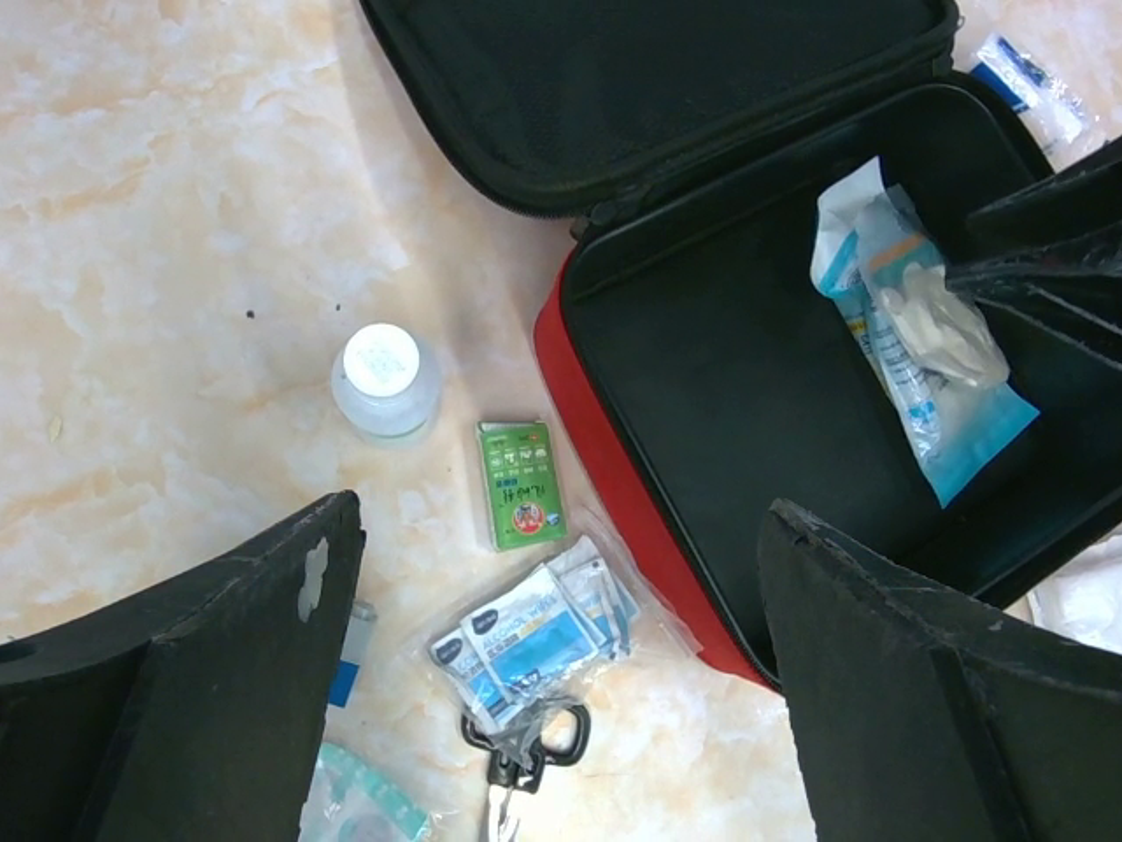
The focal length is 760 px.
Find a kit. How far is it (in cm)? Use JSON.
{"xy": [667, 118], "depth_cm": 33.3}
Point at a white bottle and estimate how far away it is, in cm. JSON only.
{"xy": [388, 378], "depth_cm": 28.6}
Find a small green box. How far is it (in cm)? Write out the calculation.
Position in the image: (521, 486)
Edge pixels: (513, 423), (532, 544)
Size in the image = √((532 − 513)² + (544 − 423)²) = 122 px
Physical size ≈ 6.0 cm
Depth = focal length × physical size / size in the image = 760 × 6.0 / 122 = 37.4 cm
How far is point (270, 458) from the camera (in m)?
0.370
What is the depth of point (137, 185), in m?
0.379
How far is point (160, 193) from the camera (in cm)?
38.1
